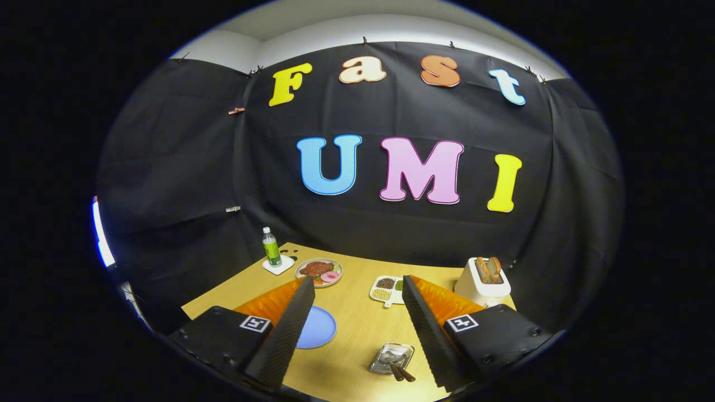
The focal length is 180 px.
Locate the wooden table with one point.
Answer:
[357, 324]

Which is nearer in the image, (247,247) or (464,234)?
(464,234)

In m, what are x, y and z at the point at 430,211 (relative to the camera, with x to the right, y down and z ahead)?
(0.305, 0.014, 0.785)

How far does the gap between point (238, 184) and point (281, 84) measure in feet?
2.554

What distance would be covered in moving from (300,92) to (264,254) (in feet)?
3.910

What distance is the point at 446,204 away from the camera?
756 millimetres

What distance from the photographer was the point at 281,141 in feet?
2.900

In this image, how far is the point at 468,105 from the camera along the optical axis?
1.937 ft

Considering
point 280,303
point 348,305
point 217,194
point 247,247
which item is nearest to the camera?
point 280,303

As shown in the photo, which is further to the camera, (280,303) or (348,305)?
(348,305)

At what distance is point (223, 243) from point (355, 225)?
0.844 m

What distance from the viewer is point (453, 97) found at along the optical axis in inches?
23.69

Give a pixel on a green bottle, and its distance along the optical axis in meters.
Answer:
(272, 247), 0.713 meters

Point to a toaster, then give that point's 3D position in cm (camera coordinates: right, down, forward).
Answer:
[482, 281], at (35.0, 24.5, 41.0)

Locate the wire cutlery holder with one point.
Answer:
(391, 357)

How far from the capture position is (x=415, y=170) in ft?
2.469

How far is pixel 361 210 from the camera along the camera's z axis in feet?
2.864

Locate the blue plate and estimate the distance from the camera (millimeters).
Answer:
(317, 329), 409 millimeters

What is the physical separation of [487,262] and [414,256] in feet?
1.366

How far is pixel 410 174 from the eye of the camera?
30.03 inches

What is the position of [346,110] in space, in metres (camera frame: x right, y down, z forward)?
(-0.078, -0.535, 0.751)

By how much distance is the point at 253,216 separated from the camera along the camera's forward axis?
1.025m
